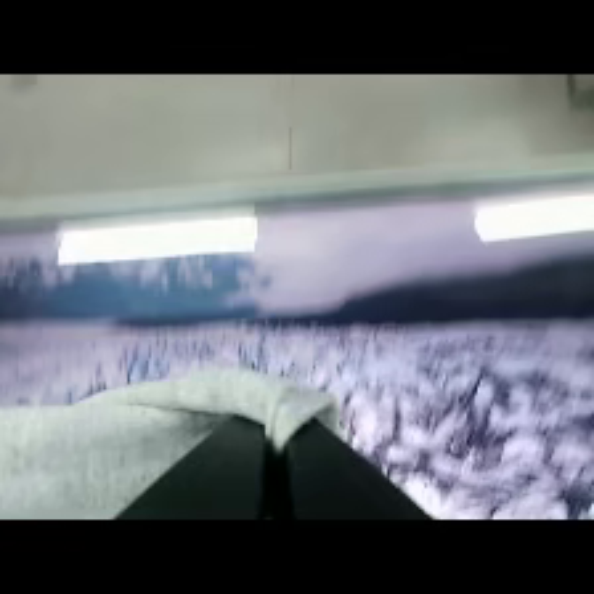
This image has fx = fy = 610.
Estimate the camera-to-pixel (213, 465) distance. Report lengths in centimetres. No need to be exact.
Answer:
12 centimeters
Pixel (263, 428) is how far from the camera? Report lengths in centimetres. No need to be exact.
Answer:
14 centimeters
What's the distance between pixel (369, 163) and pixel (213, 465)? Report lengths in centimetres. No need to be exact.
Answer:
84 centimeters
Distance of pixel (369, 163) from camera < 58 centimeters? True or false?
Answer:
false
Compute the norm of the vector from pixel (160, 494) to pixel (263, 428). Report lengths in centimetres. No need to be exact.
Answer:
4 centimeters
